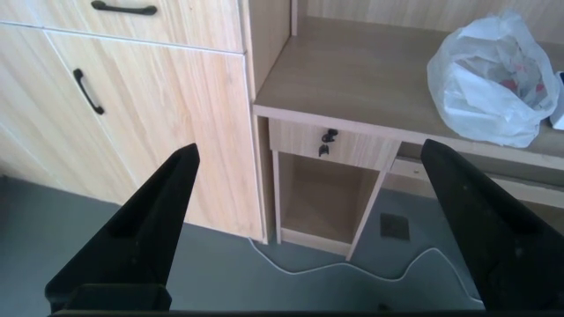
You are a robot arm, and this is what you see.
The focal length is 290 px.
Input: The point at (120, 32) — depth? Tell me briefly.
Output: It's about 51.9 cm away.
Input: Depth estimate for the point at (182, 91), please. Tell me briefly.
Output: The point at (182, 91) sits about 58.4 cm away.
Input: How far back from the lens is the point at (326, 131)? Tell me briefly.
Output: Depth: 58.4 cm.
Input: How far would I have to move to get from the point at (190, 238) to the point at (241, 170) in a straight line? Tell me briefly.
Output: 49.0 cm
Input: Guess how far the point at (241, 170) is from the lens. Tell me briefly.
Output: Somewhere near 73.0 cm.
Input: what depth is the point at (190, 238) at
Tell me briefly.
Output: It's about 107.2 cm away.
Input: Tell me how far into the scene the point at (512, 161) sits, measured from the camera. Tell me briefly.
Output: About 55.8 cm.
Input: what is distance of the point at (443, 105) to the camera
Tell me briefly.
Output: Roughly 50.5 cm.
